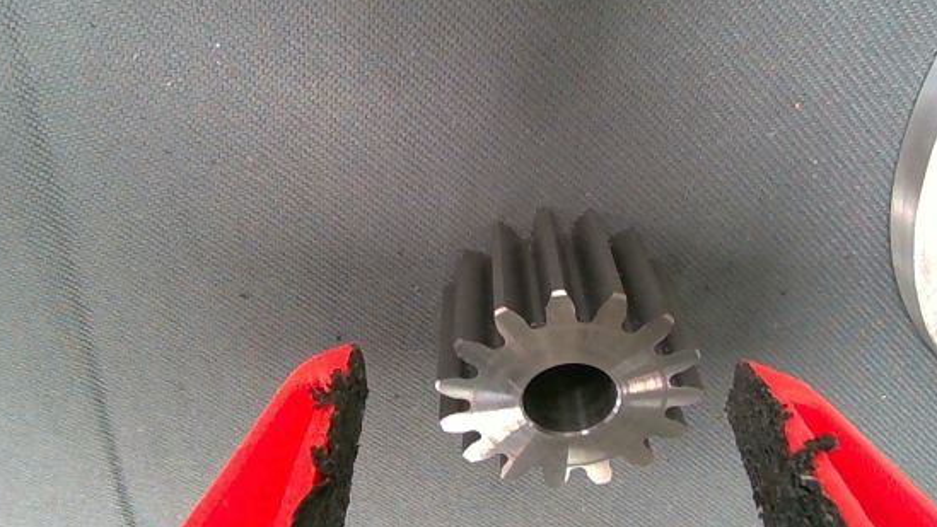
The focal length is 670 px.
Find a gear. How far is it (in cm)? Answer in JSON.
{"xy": [565, 347], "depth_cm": 9.7}
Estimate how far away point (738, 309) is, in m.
0.126
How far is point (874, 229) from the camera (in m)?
0.118
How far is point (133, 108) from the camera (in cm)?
10.4
